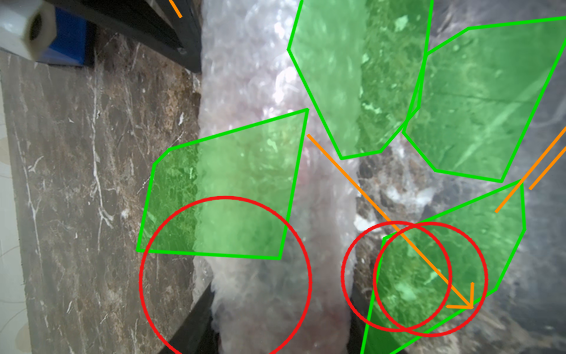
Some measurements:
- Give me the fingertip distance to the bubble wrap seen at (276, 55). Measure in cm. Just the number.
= 9.1
